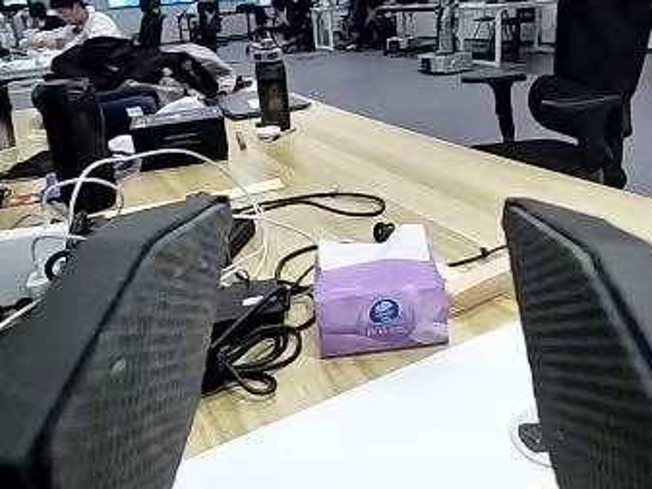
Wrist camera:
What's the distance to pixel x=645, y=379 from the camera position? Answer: 6 centimeters
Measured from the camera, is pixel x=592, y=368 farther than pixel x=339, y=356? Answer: no
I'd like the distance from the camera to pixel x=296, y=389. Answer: 52 centimeters
